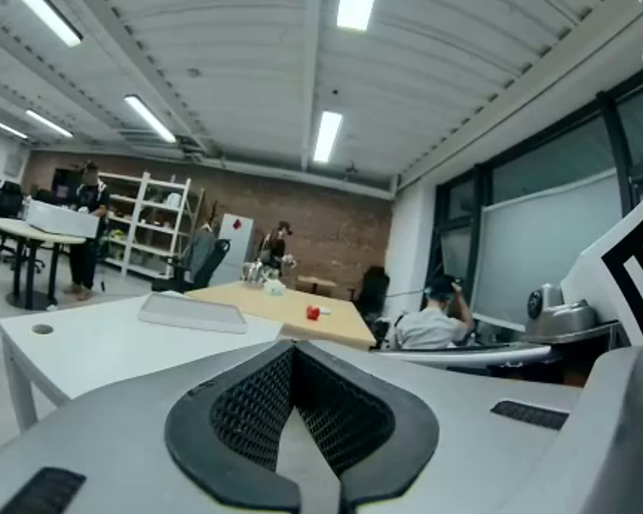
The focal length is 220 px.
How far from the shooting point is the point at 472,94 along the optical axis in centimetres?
165.7

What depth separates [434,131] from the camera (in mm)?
2439

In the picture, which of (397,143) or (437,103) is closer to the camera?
(437,103)

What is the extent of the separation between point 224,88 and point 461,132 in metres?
2.882

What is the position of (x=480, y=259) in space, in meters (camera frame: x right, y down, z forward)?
(1.837, 0.063, 2.389)

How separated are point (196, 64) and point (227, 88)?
48.3 centimetres

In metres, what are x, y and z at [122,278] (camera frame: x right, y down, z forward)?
(-3.350, 0.468, 2.990)

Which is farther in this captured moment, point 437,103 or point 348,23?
point 437,103

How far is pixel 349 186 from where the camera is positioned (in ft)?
13.078

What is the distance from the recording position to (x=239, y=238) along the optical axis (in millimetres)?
3518

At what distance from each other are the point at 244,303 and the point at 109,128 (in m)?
4.606

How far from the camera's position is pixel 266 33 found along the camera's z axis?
1.323 meters

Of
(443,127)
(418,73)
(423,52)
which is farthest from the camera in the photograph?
(443,127)

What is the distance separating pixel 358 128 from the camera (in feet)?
8.902

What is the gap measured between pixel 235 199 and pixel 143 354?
407.8cm

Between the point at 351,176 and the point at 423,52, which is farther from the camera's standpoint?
the point at 351,176

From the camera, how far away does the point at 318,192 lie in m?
4.240

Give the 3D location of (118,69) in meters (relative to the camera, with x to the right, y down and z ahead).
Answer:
(-2.462, -2.283, 1.511)

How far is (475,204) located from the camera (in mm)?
2431

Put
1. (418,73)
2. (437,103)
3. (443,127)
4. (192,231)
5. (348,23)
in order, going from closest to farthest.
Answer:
(348,23) < (418,73) < (437,103) < (443,127) < (192,231)

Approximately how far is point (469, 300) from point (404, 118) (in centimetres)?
222.9

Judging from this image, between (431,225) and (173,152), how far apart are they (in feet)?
15.997

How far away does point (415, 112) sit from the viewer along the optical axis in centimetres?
215.8
